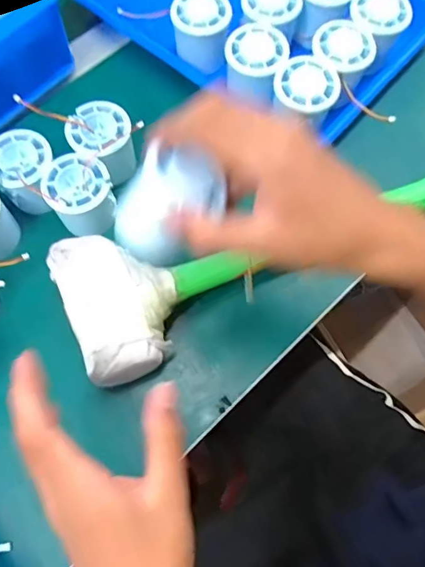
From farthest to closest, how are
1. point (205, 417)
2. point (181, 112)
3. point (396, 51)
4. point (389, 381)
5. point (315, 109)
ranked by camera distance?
point (389, 381)
point (396, 51)
point (315, 109)
point (205, 417)
point (181, 112)

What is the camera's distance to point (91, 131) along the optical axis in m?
0.396

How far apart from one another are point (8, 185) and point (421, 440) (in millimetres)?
518

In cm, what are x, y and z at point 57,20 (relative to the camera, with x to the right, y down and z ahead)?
(-14.2, -23.9, 41.1)

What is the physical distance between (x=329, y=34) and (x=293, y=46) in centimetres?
7.7

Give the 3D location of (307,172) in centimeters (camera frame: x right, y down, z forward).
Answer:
(4.9, -5.7, 23.5)

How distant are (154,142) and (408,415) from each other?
1.605 feet

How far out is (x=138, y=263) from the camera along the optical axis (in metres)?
0.345

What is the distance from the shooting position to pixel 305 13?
0.457m

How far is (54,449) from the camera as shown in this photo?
23.0cm

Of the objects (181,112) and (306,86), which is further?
(306,86)

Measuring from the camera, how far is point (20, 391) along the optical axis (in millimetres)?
237

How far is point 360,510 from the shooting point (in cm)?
45.2

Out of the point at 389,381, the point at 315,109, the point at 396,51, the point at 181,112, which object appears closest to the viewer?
the point at 181,112

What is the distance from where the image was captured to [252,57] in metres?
0.411

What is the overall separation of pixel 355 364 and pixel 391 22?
0.784 meters

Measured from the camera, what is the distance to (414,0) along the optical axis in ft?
1.588

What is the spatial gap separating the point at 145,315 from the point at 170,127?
132 millimetres

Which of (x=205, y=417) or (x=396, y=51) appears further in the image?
(x=396, y=51)

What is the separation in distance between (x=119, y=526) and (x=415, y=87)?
51.1 cm

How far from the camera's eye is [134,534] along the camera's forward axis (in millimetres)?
227

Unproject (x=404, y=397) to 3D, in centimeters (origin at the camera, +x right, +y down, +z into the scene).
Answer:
(44.2, 26.4, 104.3)

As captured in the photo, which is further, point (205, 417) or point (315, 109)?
point (315, 109)
